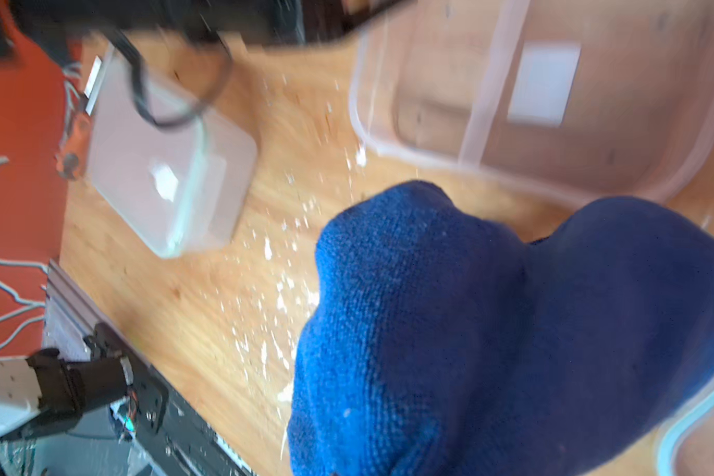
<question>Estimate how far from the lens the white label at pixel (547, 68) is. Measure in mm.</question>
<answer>234 millimetres</answer>
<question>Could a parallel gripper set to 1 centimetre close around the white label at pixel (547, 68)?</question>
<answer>No</answer>
